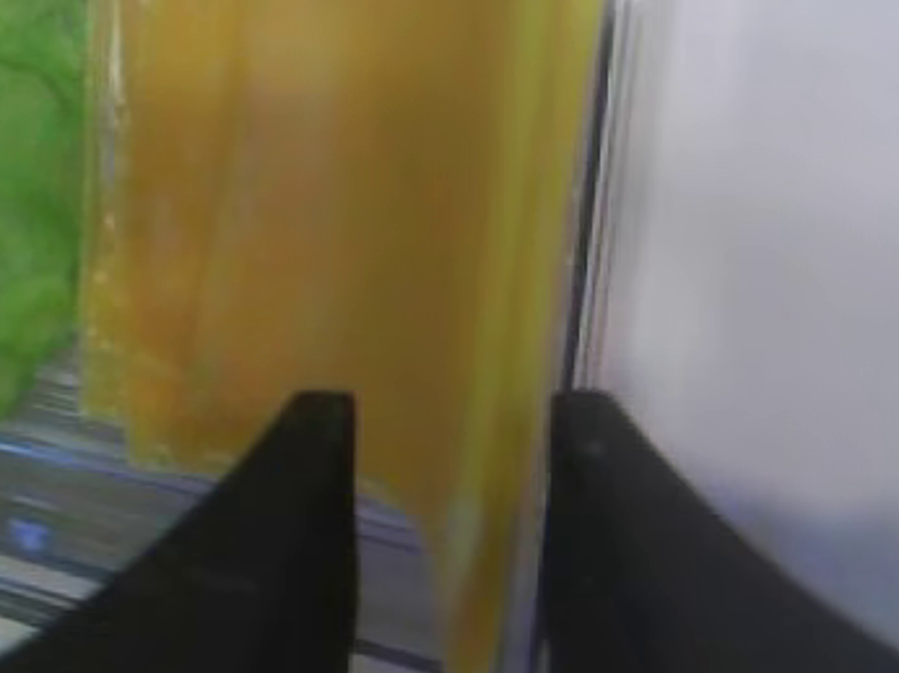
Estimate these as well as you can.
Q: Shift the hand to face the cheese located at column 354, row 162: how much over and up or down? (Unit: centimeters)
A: left: 1.3, then up: 1.4
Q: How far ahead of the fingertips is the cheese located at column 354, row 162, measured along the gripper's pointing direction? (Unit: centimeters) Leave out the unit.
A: 5.6
